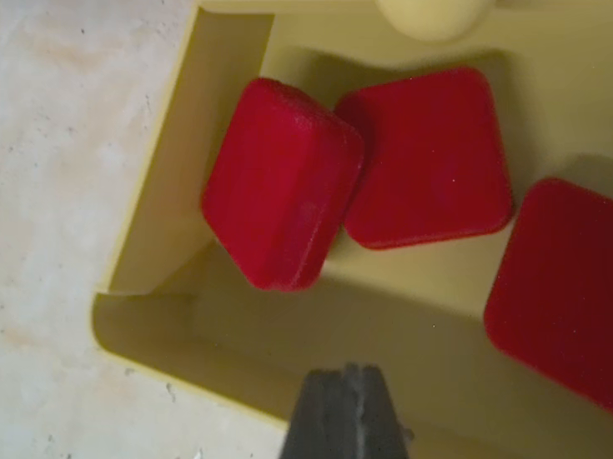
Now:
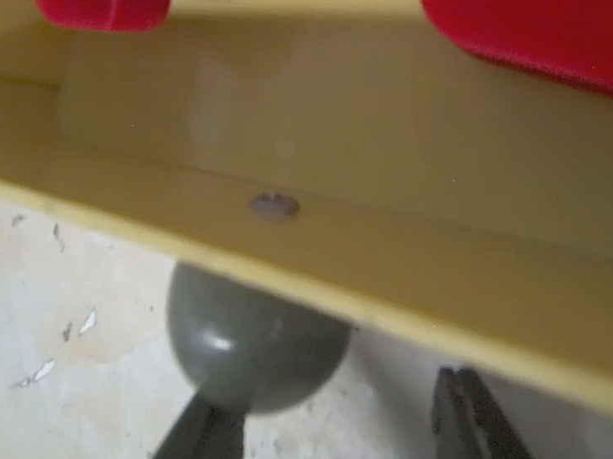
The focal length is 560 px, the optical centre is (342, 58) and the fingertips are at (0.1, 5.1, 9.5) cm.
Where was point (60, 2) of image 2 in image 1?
[268, 278]
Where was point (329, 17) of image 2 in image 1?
[409, 300]
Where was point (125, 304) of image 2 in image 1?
[228, 449]
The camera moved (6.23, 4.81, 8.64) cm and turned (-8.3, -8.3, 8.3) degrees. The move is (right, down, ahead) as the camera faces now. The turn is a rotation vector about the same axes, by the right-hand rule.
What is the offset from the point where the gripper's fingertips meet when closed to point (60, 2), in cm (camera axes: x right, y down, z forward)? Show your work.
In image 1: (268, 278)
Lens distortion: small
Without the rotation = (268, 278) rotated by (8.3, 8.3, -8.3) degrees = (376, 190)
Parallax in x = 376 - 60 = 316 px
Pixels from centre = 376 - 342 = 34 px
Depth = (focal length * move right - pixels from centre * move ahead) / parallax = (560 * 6.23 - 34 * 8.64) / 316 = (3488.8 - 293.76) / 316 = 3195.04 / 316 = 10.1 cm
Right of the camera = (x - centre x) * depth / focal length = (60 - 342) * 10.1 / 560 = -5.1 cm
Down from the camera = (y - centre y) * depth / focal length = (2 - 58) * 10.1 / 560 = -1.0 cm
Offset = (right, down, depth) - fingertips = (-5.1, -1.0, 10.1) - (0.1, 5.1, 9.5) = (-5.2, -6.1, 0.6) cm
Between the fingers? no
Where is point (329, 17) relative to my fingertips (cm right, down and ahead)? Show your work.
In image 1: (409, 300)
Lens distortion: small
Without the rotation = (409, 300) rotated by (8.3, 8.3, -8.3) degrees = (516, 197)
Parallax in x = 516 - 329 = 187 px
Pixels from centre = 516 - 342 = 174 px
Depth = (focal length * move right - pixels from centre * move ahead) / parallax = (560 * 6.23 - 174 * 8.64) / 187 = (3488.8 - 1503.36) / 187 = 1985.44 / 187 = 10.6 cm
Right of the camera = (x - centre x) * depth / focal length = (329 - 342) * 10.6 / 560 = -0.2 cm
Down from the camera = (y - centre y) * depth / focal length = (17 - 58) * 10.6 / 560 = -0.8 cm
Offset = (right, down, depth) - fingertips = (-0.2, -0.8, 10.6) - (0.1, 5.1, 9.5) = (-0.3, -5.9, 1.1) cm
Between the fingers? no
